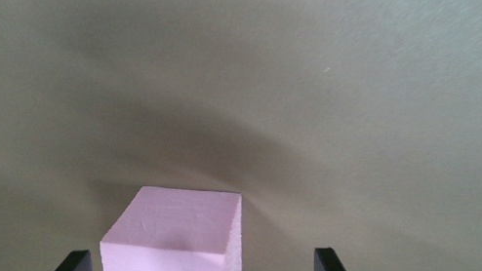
**Question:** How far would my fingertips travel in a straight line to get to the pink block?
**Answer:** approx 1.6cm

